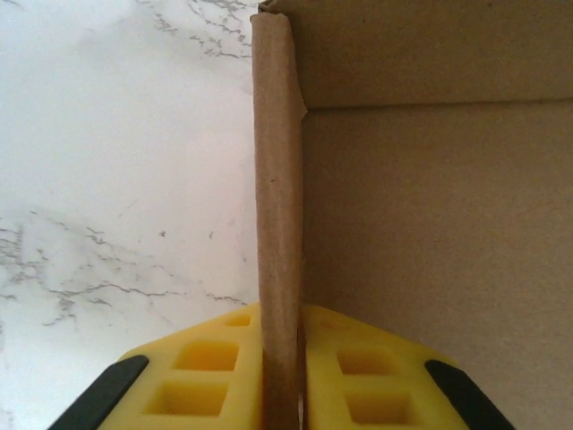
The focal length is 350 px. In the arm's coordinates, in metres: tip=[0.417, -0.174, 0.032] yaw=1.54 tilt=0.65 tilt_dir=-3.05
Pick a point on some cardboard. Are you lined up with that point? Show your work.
Cardboard: pixel (431, 157)
Where the gripper would land, going straight down: (288, 322)
Error right in the picture ≈ 0.042 m
Error up in the picture ≈ 0.050 m
Picture right, in the arm's axes = (cos(yaw), sin(yaw)) = (cos(1.54), sin(1.54)) = (0.031, 1.000)
Picture up, in the arm's axes = (-sin(yaw), cos(yaw)) = (-1.000, 0.031)
Move = error right × picture right + error up × picture up = 0.042 × (0.031, 1.000) + 0.050 × (-1.000, 0.031) = (-0.049, 0.044) m
Goal = tip + move = (0.417, -0.174) + (-0.049, 0.044) = (0.368, -0.130) m
Distance to move = √((-0.049)² + 0.044²) = 0.066 m
Lined up (within 0.02 m)? 0.066 ≥ 0.02, so no
